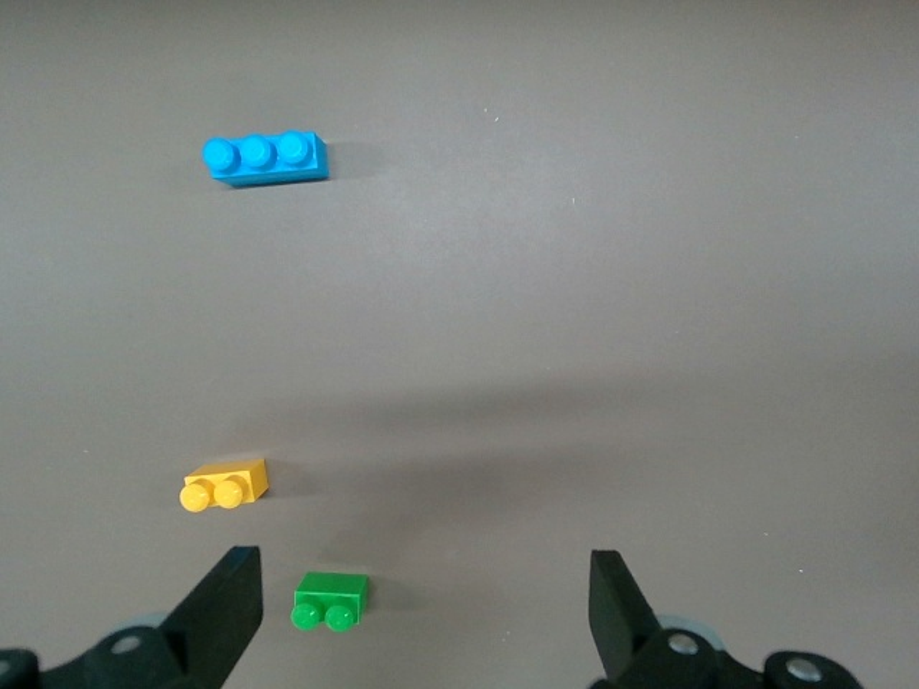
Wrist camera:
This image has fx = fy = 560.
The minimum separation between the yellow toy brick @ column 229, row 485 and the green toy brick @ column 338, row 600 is 3.7 in.
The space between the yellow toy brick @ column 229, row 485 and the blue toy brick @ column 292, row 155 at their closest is 9.9 in.
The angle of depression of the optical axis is 84°.
